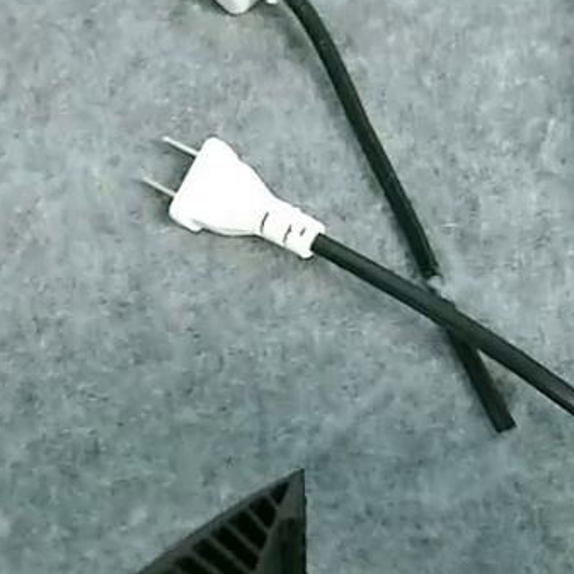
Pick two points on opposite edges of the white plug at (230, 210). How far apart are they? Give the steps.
Real span ~ 1.9 cm
Opposite edges: (218, 233), (253, 169)
Span in the image = sqrt((253 - 218)**2 + (233 - 169)**2) = 73 px
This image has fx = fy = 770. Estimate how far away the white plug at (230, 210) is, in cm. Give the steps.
Distance = focal length * real span / span in the image = 770 * 1.9 / 73 = 20.0 cm
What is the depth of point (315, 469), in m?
0.202
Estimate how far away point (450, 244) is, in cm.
20.2
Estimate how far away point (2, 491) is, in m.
0.212
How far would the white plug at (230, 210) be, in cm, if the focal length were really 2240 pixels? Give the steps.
Distance = focal length * real span / span in the image = 2240 * 1.9 / 73 = 58.3 cm
